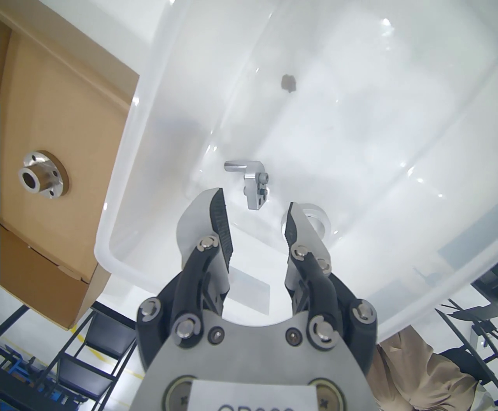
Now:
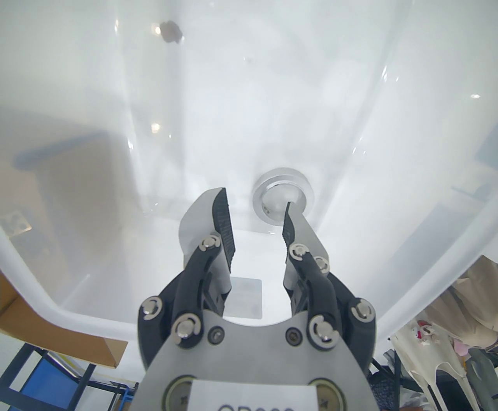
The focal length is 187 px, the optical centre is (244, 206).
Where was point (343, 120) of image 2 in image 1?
[369, 193]
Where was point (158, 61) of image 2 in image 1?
[267, 96]
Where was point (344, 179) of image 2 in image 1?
[351, 233]
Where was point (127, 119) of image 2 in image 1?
[219, 121]
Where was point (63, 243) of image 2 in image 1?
[135, 198]
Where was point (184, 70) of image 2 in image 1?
[283, 112]
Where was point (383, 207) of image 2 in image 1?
[368, 264]
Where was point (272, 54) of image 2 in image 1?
[345, 131]
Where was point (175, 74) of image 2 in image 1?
[274, 110]
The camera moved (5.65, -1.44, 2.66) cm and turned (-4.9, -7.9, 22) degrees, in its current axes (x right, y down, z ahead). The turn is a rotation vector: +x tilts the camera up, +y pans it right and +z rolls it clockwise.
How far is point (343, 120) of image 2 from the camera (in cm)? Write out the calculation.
Same point in image 1: (369, 193)
Lens distortion: small
Corrected for the turn = (369, 193) rotated by (4.9, 7.9, -22) degrees = (393, 117)
Disparity in x = 393 - 343 = 50 px
Pixels from centre = 393 - 244 = 149 px
Depth = (focal length * move right - pixels from centre * move ahead) / disparity = (187 * 5.65 - 149 * 2.66) / 50 = (1056.55 - 396.34) / 50 = 660.21 / 50 = 13.2 cm
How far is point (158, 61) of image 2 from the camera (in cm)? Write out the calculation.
Same point in image 1: (267, 96)
Lens distortion: too large to triangulate
Estimated depth: about 11.4 cm
